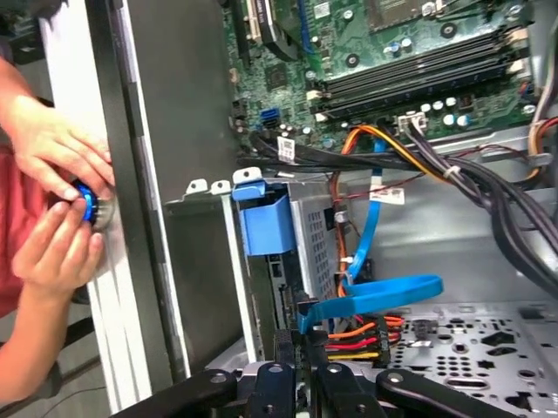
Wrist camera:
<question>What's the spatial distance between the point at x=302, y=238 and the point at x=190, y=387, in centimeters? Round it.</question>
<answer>11</answer>
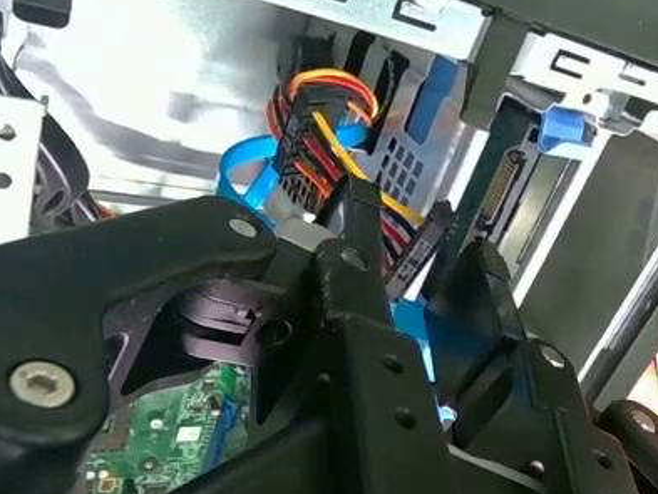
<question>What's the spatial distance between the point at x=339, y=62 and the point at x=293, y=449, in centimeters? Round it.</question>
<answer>23</answer>
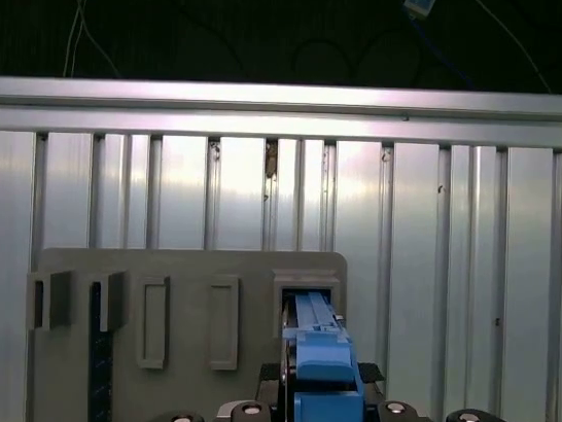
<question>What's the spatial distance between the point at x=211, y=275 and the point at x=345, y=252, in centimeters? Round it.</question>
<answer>9</answer>
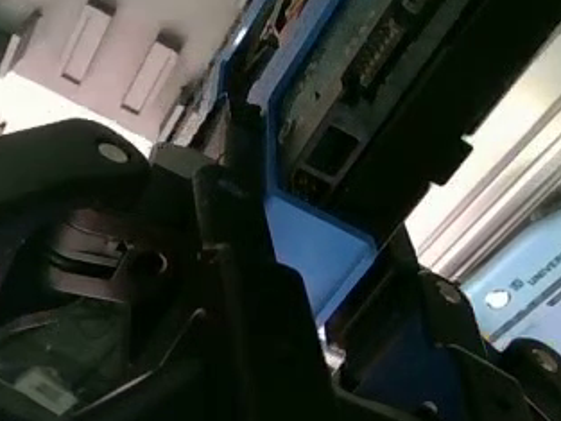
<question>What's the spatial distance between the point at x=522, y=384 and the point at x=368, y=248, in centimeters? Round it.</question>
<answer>3</answer>
